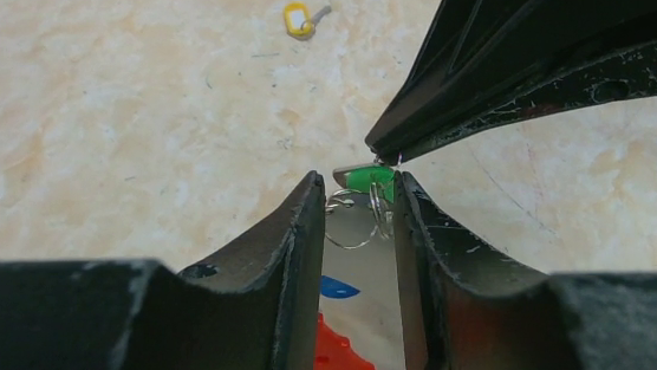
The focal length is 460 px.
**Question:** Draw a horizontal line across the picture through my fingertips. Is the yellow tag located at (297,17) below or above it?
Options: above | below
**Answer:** above

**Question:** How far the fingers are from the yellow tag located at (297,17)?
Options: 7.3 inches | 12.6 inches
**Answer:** 12.6 inches

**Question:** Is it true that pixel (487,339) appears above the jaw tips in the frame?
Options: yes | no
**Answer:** no

